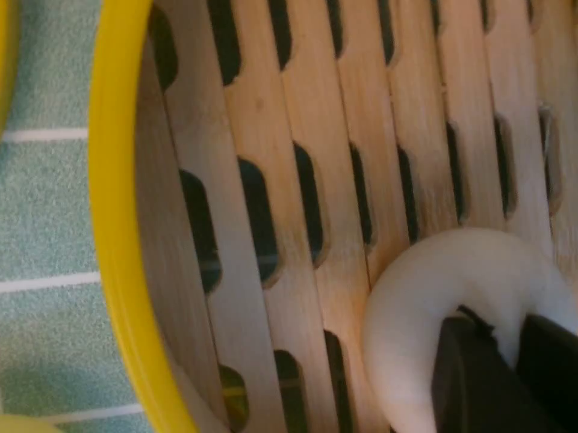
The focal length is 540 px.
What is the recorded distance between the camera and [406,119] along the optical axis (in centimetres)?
14.4

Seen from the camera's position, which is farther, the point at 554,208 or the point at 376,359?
the point at 554,208

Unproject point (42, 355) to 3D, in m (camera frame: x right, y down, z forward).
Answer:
(-0.069, 0.039, 0.152)

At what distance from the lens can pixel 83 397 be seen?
0.154 m

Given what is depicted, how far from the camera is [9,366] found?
149 mm

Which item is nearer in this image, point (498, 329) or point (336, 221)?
point (498, 329)

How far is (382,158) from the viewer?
143 millimetres

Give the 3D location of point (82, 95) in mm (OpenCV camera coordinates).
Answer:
(-56, -33, 148)

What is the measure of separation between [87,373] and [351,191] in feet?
0.298

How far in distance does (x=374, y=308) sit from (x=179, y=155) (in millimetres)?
59

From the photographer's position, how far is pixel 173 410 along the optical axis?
9.1cm

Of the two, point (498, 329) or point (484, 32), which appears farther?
point (484, 32)

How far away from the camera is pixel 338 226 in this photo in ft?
0.464

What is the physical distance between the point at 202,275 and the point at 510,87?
0.097 metres

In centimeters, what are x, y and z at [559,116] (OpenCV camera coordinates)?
(7.5, -2.8, 15.4)

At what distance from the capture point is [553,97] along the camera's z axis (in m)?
0.153

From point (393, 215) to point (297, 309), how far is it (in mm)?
36

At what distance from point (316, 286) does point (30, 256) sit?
0.078 meters

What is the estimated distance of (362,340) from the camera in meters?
0.137

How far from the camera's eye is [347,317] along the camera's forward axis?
144mm

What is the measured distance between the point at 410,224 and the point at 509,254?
0.028 m
